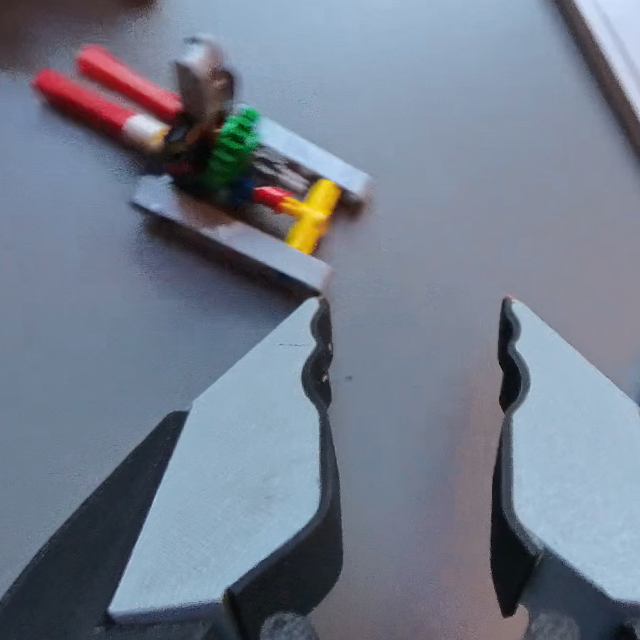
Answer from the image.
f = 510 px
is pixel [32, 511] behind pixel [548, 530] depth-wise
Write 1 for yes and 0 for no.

1

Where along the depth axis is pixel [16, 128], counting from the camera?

6.2 in.

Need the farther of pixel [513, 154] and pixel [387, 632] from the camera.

Pixel [513, 154].

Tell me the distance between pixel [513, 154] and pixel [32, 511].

7.0 in.

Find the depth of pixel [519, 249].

6.6 in.

